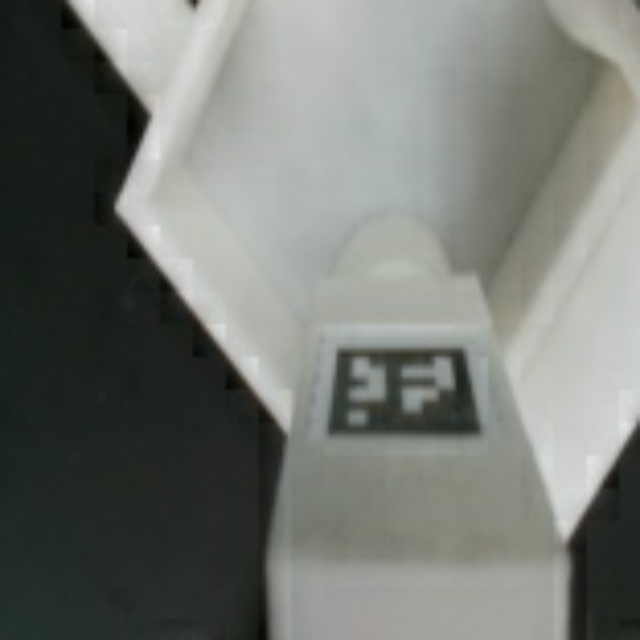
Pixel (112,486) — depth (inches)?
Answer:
6.4 inches.
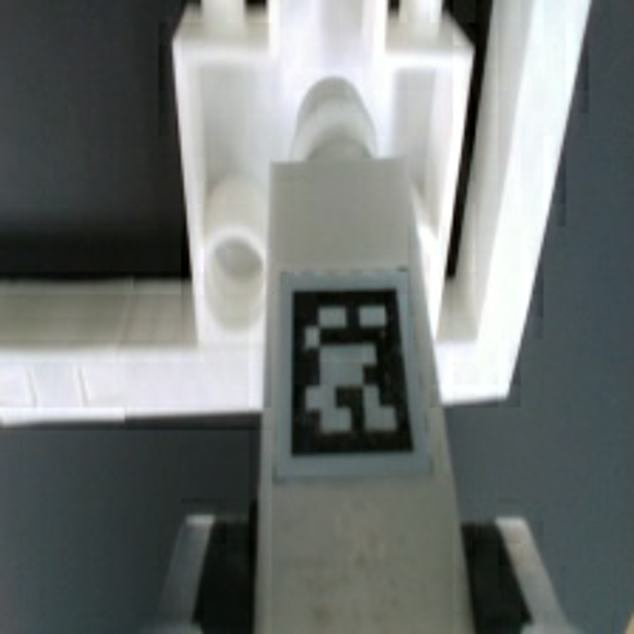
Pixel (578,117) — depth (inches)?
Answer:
7.8 inches.
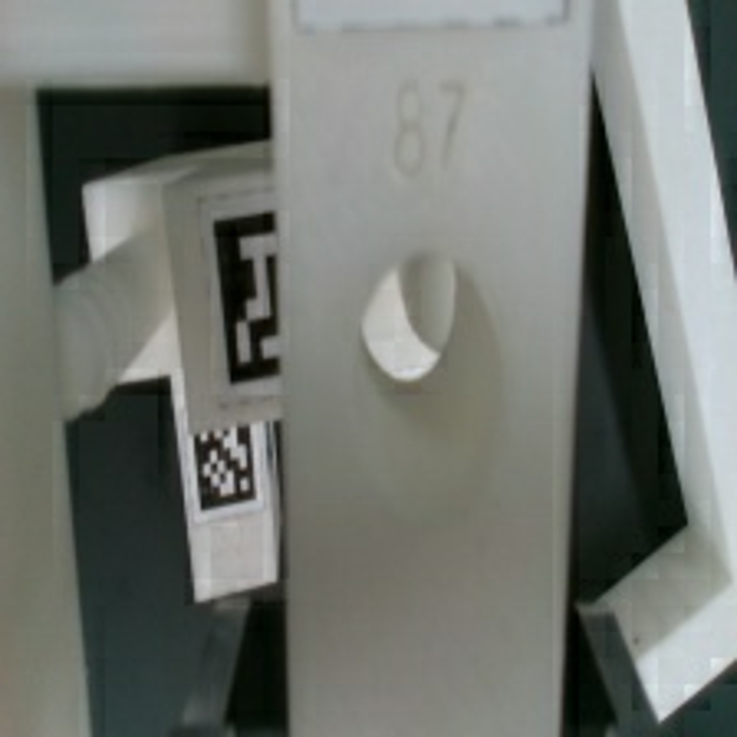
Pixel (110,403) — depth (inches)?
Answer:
8.5 inches.
